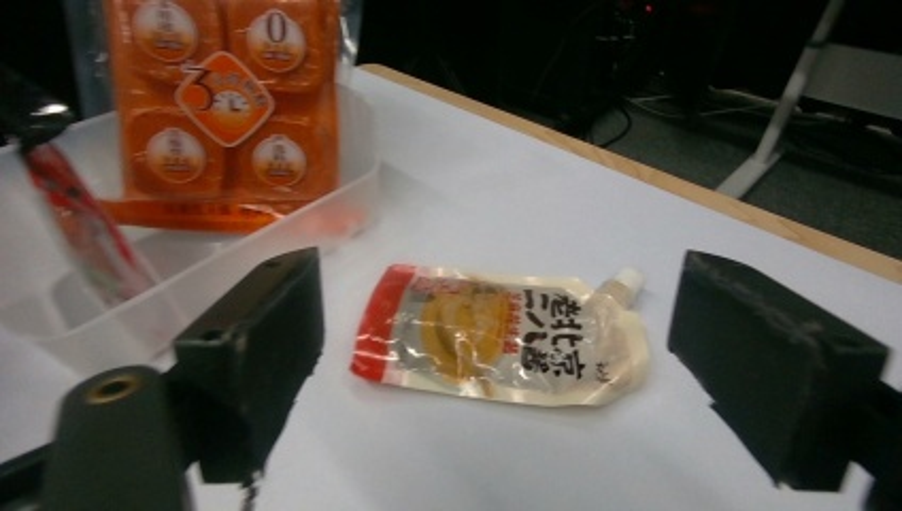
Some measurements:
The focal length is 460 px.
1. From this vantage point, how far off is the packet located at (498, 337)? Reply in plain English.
The packet located at (498, 337) sits about 26 centimeters away.
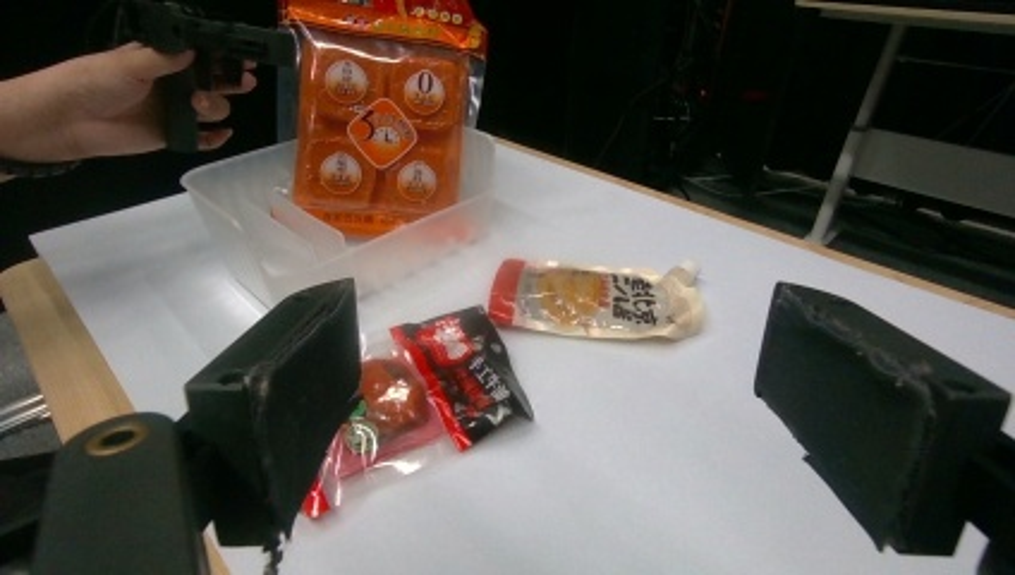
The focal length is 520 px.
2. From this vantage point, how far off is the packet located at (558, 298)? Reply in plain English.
The packet located at (558, 298) sits about 40 centimeters away.
